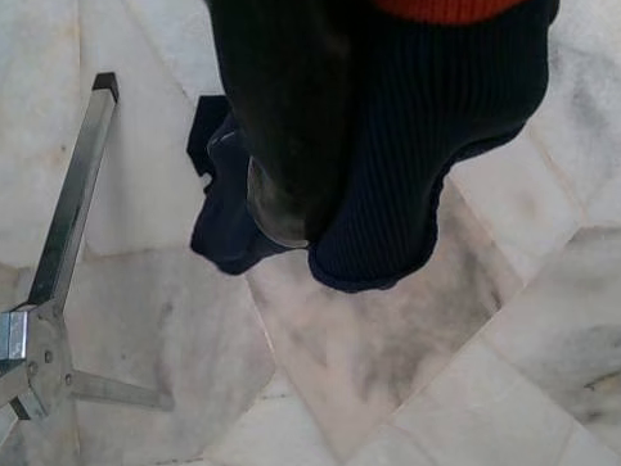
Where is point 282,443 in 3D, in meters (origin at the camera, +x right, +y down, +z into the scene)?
(-0.039, 0.287, 0.689)

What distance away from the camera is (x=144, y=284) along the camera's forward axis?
0.64 metres

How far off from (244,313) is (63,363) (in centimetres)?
30.7

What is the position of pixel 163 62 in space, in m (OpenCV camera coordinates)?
(-0.166, -0.194, 0.603)

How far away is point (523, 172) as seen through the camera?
647 mm

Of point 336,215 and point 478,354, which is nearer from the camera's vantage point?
point 336,215

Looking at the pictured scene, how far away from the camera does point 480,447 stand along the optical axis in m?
0.71

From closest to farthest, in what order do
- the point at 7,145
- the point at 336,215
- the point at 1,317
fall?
the point at 336,215 < the point at 1,317 < the point at 7,145

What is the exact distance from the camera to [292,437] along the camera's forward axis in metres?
0.69

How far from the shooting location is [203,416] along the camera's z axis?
2.215 feet

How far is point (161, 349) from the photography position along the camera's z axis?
657mm

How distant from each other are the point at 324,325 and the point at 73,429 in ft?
1.17

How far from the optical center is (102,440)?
67.3 centimetres

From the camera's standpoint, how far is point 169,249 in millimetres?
638

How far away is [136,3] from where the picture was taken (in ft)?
1.95

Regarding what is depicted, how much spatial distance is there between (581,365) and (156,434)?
591 mm

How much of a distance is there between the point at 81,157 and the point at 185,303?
231 mm

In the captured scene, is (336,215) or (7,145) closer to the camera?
(336,215)

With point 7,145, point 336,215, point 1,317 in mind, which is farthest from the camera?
point 7,145

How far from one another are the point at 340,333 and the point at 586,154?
1.273ft

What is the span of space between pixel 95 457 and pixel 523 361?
59.4cm

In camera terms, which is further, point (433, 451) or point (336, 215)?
point (433, 451)

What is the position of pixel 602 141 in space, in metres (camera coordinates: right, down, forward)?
(0.369, -0.116, 0.646)
